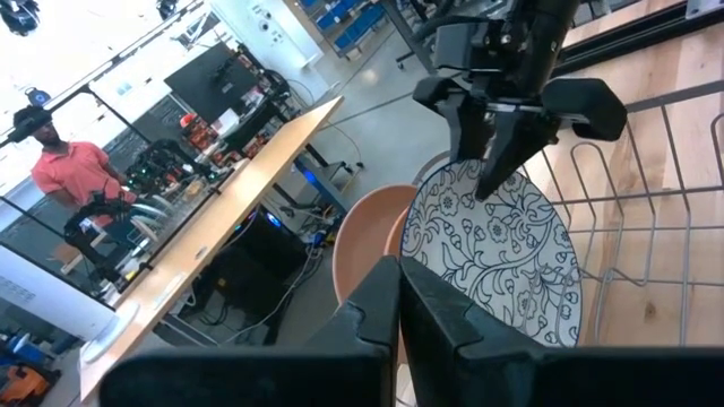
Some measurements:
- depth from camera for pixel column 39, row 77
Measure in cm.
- It's roughly 336.0 cm from the lens.
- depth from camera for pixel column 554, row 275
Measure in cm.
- It's roughly 33.6 cm from the lens.
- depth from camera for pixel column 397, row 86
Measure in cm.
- It's roughly 411.0 cm from the lens.
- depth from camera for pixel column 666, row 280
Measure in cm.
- It's roughly 33.4 cm from the lens.
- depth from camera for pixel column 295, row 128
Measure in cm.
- It's roughly 224.1 cm from the lens.
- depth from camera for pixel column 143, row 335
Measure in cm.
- It's roughly 141.9 cm from the lens.
